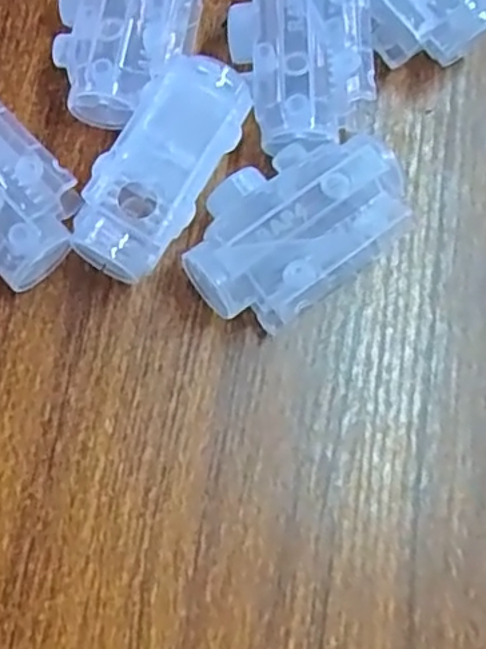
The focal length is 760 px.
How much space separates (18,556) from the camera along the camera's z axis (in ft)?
0.739

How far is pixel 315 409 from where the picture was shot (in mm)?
250

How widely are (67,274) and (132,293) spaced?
2.2 centimetres

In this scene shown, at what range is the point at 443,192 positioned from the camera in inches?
10.58

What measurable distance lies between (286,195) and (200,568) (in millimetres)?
112

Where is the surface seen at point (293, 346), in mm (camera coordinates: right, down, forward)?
(14, 6, 251)

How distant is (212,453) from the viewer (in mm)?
242

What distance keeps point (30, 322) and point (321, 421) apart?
0.312ft

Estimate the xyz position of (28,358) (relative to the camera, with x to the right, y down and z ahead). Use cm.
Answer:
(-6.7, 1.1, 23.4)

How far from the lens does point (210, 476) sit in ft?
0.790

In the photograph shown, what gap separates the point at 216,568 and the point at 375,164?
0.128 metres

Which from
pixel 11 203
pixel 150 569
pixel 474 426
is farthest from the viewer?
pixel 474 426

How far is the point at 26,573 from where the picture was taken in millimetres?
225

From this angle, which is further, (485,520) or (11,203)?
(485,520)

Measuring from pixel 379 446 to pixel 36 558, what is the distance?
0.354ft

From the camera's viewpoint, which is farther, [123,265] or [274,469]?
[274,469]

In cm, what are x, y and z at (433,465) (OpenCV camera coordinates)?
(5.5, 4.1, 25.3)

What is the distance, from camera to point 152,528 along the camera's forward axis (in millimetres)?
234

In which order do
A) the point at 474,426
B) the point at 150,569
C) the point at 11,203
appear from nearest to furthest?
the point at 11,203 → the point at 150,569 → the point at 474,426

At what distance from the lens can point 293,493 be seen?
244 millimetres

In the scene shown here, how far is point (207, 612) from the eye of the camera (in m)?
0.234

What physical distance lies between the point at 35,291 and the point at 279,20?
0.384 ft

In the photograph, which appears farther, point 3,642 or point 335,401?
point 335,401
